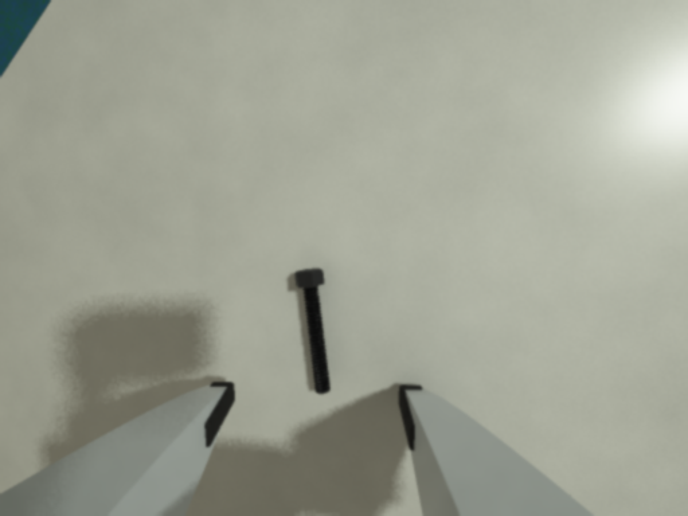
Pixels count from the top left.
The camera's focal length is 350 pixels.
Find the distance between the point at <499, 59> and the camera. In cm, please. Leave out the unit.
10.7
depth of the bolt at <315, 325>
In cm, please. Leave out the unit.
12.2
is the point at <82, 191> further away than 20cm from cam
no
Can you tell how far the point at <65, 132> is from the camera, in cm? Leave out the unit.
14.5
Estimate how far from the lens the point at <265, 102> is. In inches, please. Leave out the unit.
4.9
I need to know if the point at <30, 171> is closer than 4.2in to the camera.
no
